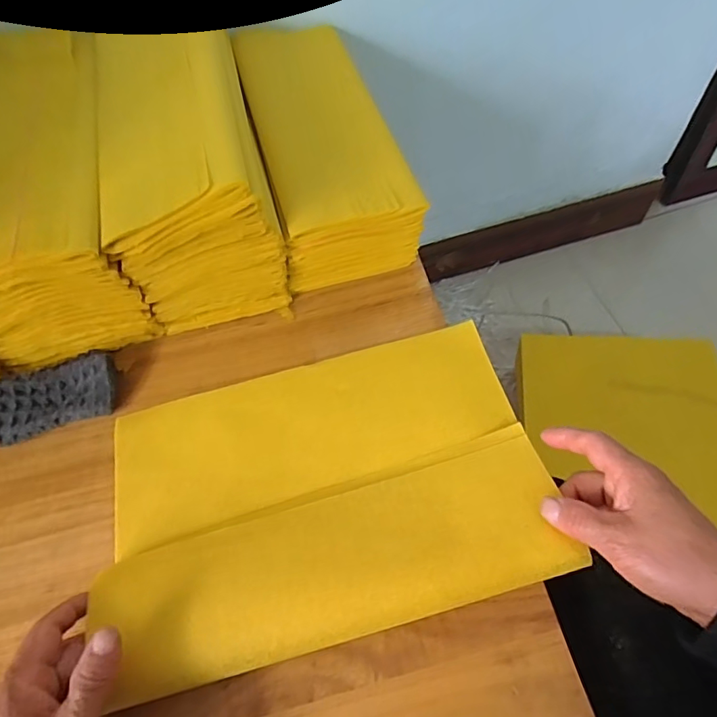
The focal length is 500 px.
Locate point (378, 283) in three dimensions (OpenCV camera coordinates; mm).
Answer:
(19, -72, 481)

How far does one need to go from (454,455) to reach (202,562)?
0.636 feet

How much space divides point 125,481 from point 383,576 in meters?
0.218

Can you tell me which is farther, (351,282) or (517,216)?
(517,216)

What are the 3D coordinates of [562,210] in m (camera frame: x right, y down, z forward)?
(0.415, -0.300, 1.023)

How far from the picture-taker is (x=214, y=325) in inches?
18.57

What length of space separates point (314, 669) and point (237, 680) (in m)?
0.050

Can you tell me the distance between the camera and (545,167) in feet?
2.962

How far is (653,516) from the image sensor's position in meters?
0.287

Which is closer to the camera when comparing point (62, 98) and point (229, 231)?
point (229, 231)

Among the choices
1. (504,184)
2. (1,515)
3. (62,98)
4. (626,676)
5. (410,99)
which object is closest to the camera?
(626,676)

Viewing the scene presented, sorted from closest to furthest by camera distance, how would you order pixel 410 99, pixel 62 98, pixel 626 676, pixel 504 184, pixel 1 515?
pixel 626 676
pixel 1 515
pixel 62 98
pixel 410 99
pixel 504 184

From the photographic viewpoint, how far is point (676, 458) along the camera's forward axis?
741 mm

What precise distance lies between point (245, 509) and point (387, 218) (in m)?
0.259

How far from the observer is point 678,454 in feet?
2.431

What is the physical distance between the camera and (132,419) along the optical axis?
0.424 meters

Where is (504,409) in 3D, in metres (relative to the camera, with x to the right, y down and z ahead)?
(0.117, 0.041, 0.401)

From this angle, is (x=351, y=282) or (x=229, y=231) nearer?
(x=229, y=231)

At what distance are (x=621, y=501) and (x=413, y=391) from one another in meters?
0.168

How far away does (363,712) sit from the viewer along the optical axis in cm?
30.8

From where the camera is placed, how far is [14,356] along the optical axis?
43.9cm

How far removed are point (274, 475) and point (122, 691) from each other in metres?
0.158

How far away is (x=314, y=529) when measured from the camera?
13.76 inches
